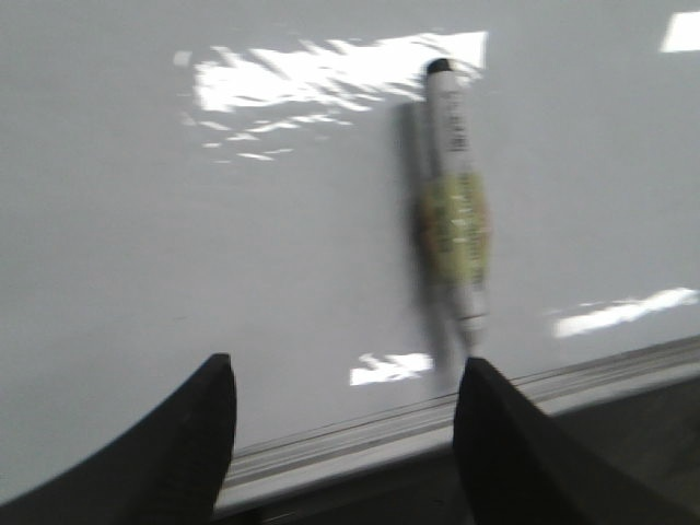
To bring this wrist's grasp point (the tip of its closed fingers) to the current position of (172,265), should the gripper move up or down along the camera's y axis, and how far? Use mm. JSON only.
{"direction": "up", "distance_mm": 24}

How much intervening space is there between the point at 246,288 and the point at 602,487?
0.520ft

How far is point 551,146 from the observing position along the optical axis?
0.823 feet

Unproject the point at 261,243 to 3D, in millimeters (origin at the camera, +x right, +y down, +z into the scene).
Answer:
(-35, 1, 214)

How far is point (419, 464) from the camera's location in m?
0.22

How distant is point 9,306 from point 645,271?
26.7cm

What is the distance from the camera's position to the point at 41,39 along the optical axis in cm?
20.2

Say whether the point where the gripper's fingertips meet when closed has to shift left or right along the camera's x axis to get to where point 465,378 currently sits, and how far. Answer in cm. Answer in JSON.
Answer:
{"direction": "right", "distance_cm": 2.3}

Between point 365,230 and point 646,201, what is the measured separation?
0.14 meters

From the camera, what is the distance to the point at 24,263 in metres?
0.19

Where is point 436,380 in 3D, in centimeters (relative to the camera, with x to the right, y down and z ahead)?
(3.6, 5.8, 22.5)

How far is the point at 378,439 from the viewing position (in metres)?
0.21

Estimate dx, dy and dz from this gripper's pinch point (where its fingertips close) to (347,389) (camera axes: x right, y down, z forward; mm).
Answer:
(-1, 27, 99)

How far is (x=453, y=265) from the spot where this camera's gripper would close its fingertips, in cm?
10.2

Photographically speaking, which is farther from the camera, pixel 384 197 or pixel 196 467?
pixel 384 197

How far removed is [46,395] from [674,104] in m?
0.30

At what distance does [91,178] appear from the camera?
0.660ft

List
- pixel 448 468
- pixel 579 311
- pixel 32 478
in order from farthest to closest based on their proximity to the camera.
pixel 579 311, pixel 448 468, pixel 32 478

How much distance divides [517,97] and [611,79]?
52 millimetres

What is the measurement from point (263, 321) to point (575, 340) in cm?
13.9

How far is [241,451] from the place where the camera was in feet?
0.67

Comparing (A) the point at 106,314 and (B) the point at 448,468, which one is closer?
(A) the point at 106,314

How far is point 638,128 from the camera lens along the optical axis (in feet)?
0.86

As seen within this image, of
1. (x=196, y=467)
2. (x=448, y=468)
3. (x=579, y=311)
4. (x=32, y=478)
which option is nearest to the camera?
(x=196, y=467)

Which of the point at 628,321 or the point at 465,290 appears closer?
the point at 465,290

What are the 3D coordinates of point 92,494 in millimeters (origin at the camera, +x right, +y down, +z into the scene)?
(-30, 30, 64)

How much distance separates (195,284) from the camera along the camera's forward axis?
20.6 cm
